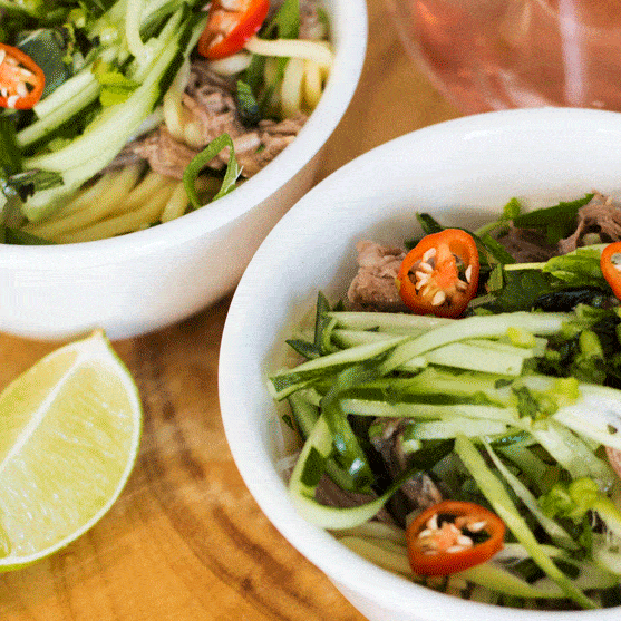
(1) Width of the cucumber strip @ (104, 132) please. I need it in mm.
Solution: Roughly 9 mm.
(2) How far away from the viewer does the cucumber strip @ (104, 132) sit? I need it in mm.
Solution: Maybe 376 mm.
